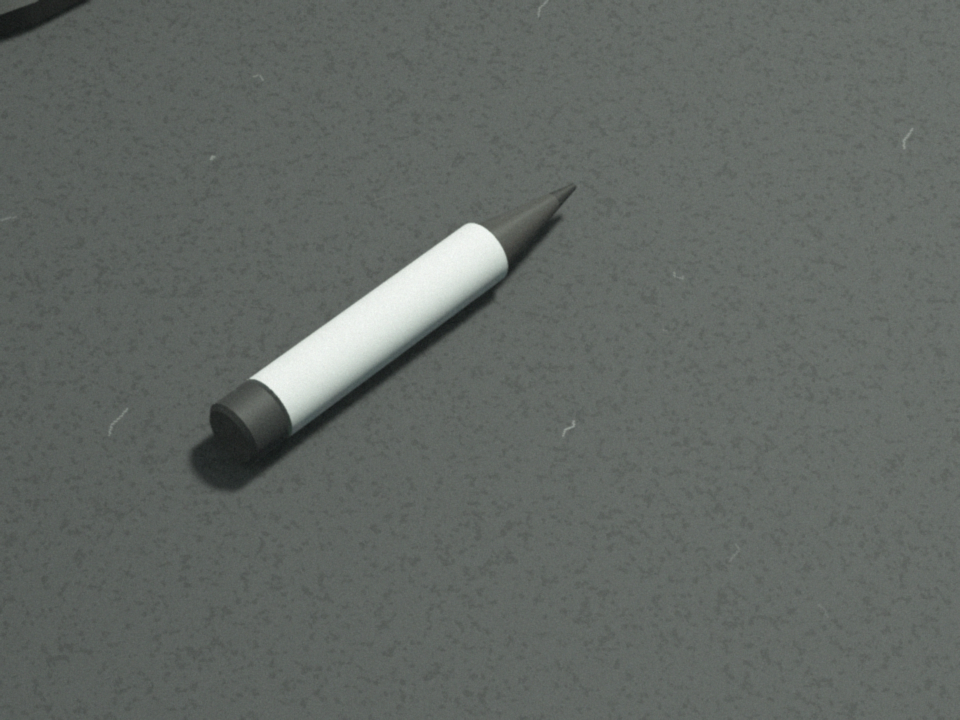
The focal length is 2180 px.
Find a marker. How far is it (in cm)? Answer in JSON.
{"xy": [375, 330], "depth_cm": 42.3}
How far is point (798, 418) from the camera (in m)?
0.434
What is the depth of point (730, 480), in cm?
42.3
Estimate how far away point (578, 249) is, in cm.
45.9
